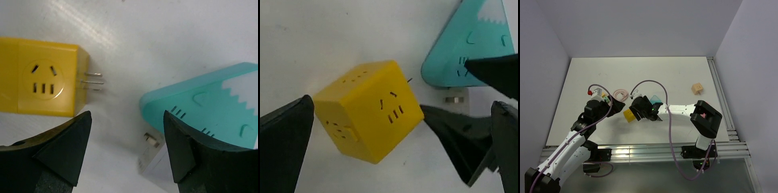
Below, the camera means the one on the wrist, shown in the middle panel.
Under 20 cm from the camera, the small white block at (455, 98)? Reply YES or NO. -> NO.
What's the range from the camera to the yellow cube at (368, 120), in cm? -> 23.0 cm.
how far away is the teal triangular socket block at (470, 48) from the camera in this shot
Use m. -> 0.333 m.
